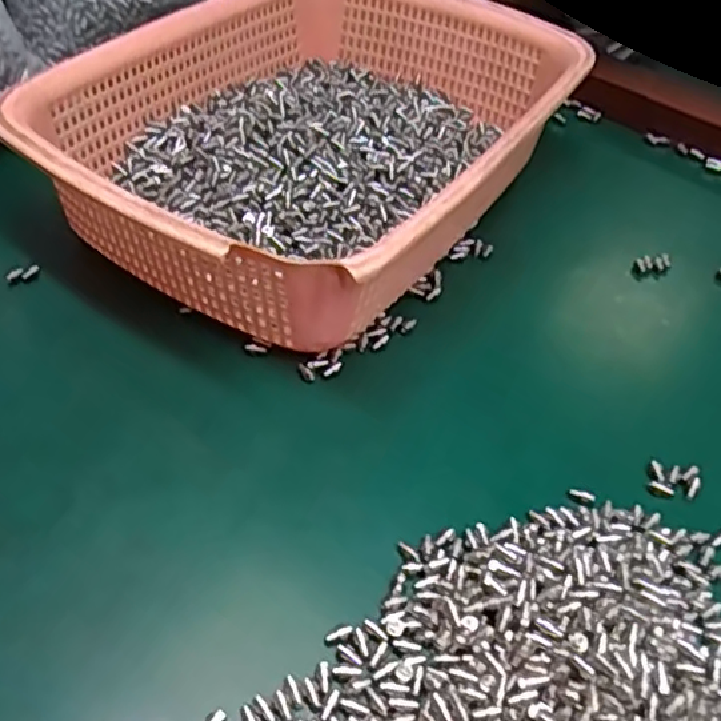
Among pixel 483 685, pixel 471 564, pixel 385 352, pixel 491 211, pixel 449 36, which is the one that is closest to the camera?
pixel 483 685

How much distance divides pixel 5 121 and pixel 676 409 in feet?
1.08

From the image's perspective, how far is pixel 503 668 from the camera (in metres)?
0.26

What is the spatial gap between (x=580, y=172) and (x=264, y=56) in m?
0.22

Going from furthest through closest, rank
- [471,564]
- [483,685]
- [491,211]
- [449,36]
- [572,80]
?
[449,36]
[491,211]
[572,80]
[471,564]
[483,685]

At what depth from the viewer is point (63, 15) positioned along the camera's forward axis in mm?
487

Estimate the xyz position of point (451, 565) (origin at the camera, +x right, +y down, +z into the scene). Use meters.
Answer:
(0.033, 0.076, 0.291)

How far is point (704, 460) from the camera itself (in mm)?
346

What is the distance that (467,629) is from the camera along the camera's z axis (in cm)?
27.0

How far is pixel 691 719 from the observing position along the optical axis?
24.7 cm

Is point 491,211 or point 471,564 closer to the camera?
point 471,564

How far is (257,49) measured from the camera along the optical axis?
0.50 m

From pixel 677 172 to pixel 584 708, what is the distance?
14.86 inches

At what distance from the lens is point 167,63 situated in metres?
0.44

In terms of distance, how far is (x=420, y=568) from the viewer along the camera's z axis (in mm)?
290

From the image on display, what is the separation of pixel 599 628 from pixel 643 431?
0.385 feet

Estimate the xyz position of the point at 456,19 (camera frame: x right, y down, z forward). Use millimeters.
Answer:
(61, -216, 503)

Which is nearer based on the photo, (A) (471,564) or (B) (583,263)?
(A) (471,564)

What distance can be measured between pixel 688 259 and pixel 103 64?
33.5 centimetres

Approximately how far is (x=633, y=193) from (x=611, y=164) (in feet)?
0.12

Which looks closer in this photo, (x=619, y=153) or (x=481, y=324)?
(x=481, y=324)

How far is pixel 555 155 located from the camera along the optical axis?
0.52 metres

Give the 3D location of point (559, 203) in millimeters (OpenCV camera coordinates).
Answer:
(120, -95, 479)
